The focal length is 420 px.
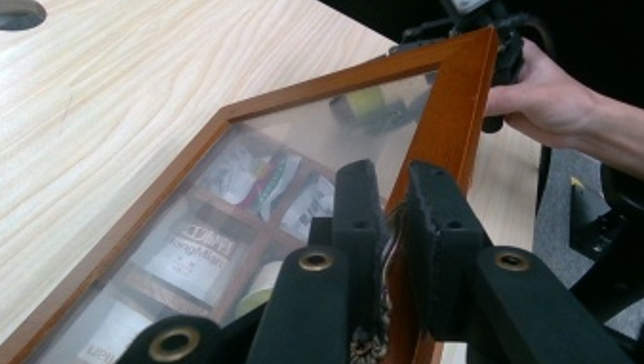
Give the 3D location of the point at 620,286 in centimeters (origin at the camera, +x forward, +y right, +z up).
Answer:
(46.9, 35.5, -12.5)

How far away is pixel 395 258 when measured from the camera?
109mm

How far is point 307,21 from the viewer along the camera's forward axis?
493 millimetres

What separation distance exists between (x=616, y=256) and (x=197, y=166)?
470 mm

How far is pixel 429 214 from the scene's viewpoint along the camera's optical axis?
0.272ft

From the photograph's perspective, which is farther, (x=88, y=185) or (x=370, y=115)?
(x=88, y=185)

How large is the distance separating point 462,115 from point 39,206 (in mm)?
275

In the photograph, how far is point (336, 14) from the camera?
51.9cm

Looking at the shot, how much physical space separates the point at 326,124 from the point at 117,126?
0.192 meters

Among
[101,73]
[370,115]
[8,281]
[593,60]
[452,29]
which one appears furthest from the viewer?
[593,60]

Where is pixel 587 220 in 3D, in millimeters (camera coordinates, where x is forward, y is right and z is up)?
(1458, 982, -141)

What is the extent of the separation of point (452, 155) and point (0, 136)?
31.7cm

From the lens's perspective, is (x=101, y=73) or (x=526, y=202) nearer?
(x=101, y=73)

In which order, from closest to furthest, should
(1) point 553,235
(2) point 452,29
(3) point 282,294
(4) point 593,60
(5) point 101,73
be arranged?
(3) point 282,294
(2) point 452,29
(5) point 101,73
(4) point 593,60
(1) point 553,235

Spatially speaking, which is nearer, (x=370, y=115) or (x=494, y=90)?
(x=370, y=115)

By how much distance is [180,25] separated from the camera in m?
0.422

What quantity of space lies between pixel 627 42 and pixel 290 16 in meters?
0.487

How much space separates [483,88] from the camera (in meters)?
0.171

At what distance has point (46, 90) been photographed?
33.7cm

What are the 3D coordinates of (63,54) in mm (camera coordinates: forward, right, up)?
(362, -219, 109)

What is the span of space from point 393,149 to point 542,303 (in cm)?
13.0

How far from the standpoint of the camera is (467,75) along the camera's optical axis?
0.181m

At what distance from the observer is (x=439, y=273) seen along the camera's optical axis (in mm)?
78
